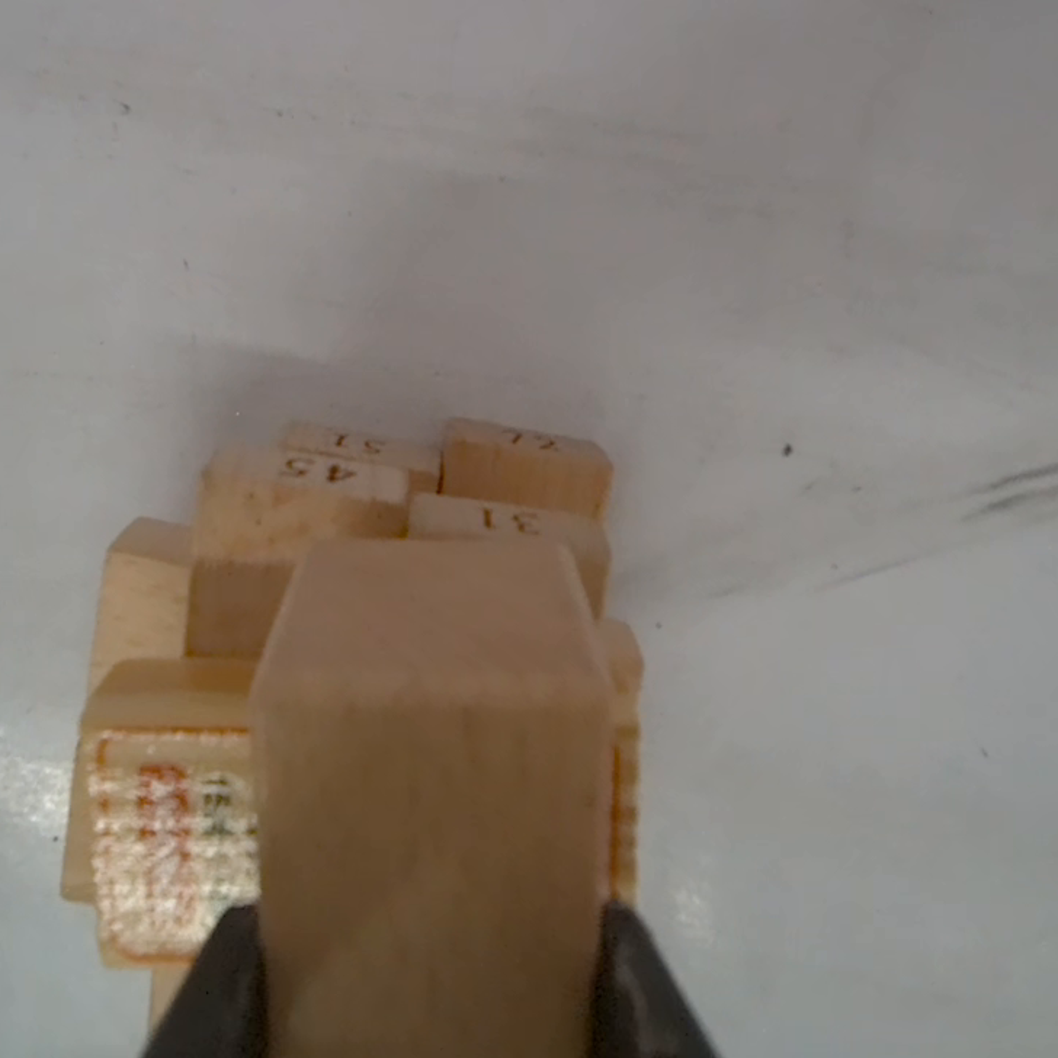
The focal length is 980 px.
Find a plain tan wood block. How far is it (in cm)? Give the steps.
Pixel: (430, 689)
Edges: (261, 902), (600, 906)
Apparent span = √((600 - 261)² + (906 - 902)²) = 339 px
Physical span ≈ 2.8 cm
Distance from the camera = focal length · physical span / apparent span = 980 · 2.8 / 339 = 8.1 cm
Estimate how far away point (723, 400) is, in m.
0.154
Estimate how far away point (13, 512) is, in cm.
16.1
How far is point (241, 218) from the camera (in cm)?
15.1
